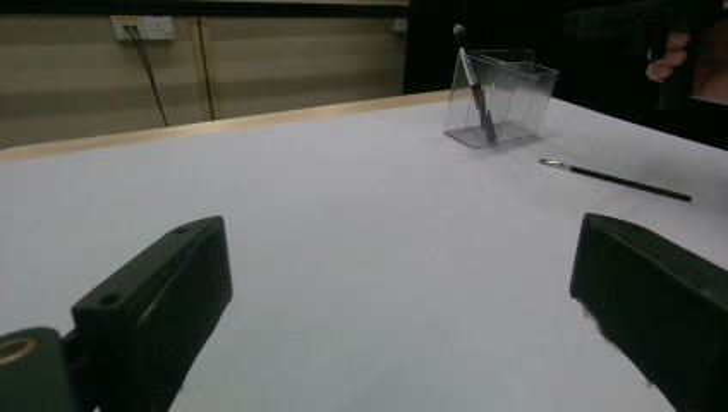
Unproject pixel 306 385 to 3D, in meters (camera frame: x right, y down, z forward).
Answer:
(-0.029, 0.088, 0.183)

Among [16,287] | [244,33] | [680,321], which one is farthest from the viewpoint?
[244,33]

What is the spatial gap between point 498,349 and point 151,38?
1.42 m

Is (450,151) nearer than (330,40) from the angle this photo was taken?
Yes

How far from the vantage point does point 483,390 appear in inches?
7.42

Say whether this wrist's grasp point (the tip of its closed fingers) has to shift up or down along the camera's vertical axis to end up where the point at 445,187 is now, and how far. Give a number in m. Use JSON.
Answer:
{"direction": "up", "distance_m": 0.025}

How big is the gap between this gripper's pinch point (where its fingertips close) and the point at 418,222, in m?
0.20

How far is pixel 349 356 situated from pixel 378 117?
379mm

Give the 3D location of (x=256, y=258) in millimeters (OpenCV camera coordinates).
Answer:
(-74, 36, 257)

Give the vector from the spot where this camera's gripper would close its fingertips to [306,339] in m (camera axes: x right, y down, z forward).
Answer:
(-0.042, 0.066, 0.092)

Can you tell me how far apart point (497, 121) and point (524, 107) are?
0.150ft

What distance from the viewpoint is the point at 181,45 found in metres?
1.29

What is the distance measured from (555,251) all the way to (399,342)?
0.16 meters

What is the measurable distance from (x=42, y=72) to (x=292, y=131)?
45.11 inches

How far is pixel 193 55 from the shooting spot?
1.33 metres

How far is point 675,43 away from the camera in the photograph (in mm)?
358

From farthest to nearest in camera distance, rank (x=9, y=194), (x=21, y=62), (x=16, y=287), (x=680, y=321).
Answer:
1. (x=21, y=62)
2. (x=9, y=194)
3. (x=16, y=287)
4. (x=680, y=321)

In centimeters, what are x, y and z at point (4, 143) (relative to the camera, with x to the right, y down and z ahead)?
(-111.2, -19.5, 114.4)

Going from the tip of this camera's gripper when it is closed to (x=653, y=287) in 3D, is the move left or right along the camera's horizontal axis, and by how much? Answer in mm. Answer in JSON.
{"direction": "right", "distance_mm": 46}

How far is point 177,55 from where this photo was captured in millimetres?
1303

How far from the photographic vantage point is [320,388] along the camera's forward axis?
18.2 cm

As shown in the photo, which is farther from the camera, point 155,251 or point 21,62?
point 21,62

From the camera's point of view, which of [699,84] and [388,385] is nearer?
[388,385]

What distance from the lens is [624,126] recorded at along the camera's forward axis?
1.857ft

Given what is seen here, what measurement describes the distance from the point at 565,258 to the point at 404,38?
5.676 ft

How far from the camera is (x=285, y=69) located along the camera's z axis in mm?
1552

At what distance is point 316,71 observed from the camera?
1630 millimetres
